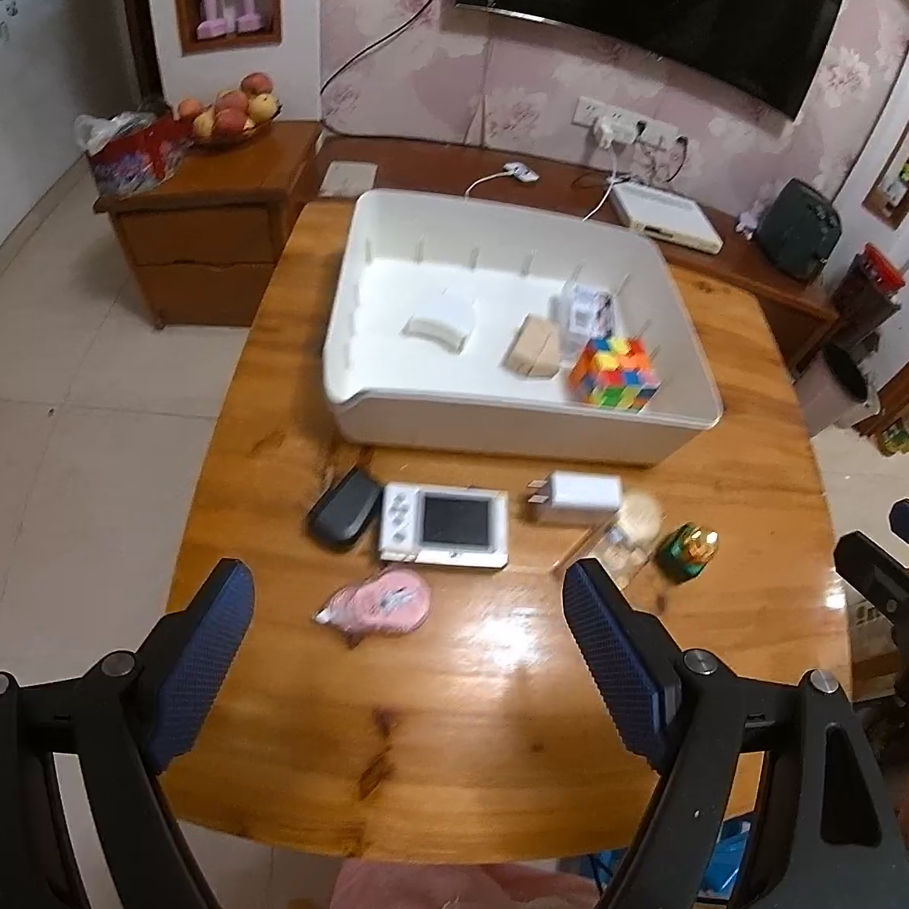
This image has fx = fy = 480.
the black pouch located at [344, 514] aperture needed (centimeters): 4.0
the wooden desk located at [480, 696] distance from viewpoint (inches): 11.3
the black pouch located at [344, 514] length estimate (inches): 2.4
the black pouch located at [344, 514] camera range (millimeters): 319
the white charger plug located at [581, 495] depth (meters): 0.318
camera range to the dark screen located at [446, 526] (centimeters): 32.1
